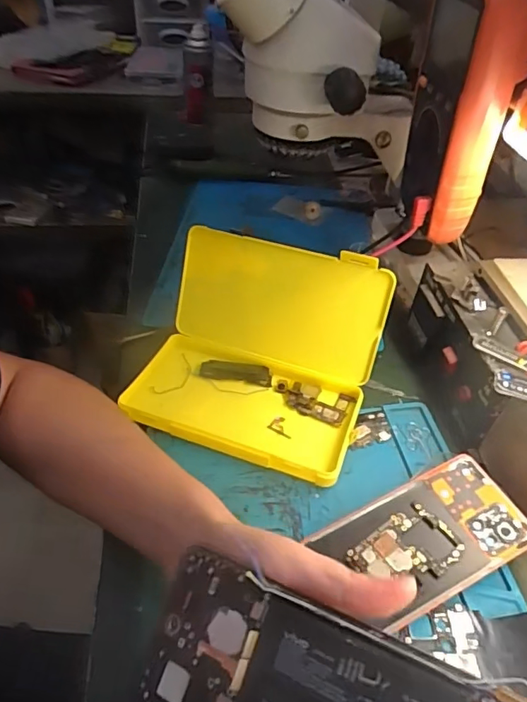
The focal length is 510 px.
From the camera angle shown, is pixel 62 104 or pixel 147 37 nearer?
pixel 62 104

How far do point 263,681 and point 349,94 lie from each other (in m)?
0.421

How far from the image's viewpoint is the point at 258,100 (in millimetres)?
481

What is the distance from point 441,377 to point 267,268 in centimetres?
18.5

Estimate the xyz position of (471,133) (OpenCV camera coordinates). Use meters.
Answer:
(0.146, -0.153, 0.357)

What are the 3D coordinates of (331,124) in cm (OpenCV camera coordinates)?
(6.5, -21.7, 48.8)

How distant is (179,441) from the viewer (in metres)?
0.418

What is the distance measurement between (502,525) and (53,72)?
105.0 cm

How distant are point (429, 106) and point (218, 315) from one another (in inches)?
10.38

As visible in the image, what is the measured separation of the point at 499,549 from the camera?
343 mm

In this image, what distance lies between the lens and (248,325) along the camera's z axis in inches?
20.44

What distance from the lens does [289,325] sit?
507 mm

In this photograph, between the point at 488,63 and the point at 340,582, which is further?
the point at 488,63

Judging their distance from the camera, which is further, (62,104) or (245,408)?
(62,104)

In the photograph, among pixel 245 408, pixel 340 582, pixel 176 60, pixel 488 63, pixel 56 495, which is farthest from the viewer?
pixel 176 60

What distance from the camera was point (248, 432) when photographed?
428mm

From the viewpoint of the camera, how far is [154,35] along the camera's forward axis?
1.162 m

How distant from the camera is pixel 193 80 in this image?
90.6cm

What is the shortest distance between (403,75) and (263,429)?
36.58 inches

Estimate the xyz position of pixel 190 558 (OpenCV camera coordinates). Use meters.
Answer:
(-0.037, 0.105, 0.258)

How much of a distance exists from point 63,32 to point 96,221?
45.1cm

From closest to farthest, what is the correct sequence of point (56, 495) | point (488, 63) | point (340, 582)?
point (340, 582) → point (488, 63) → point (56, 495)

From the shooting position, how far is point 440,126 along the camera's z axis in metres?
0.376
